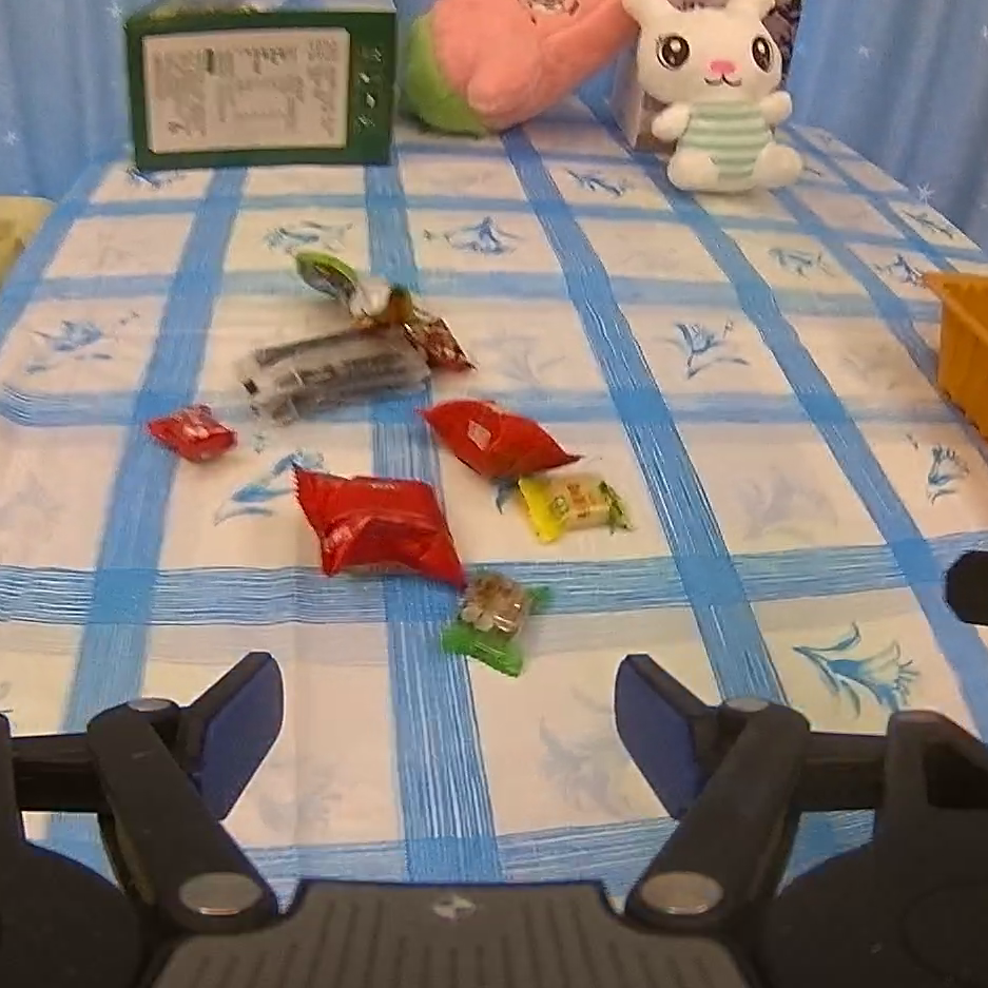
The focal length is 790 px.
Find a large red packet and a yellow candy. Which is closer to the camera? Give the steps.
Large red packet: pixel (384, 525), depth ≈ 28.1 cm
Yellow candy: pixel (570, 504), depth ≈ 32.2 cm
Depths: 28.1 < 32.2
Answer: large red packet
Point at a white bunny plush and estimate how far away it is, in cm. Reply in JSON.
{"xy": [721, 91], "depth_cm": 54.0}
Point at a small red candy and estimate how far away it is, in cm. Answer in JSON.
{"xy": [194, 433], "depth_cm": 32.5}
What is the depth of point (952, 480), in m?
0.372
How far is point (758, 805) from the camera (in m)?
0.073
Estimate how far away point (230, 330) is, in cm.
40.6
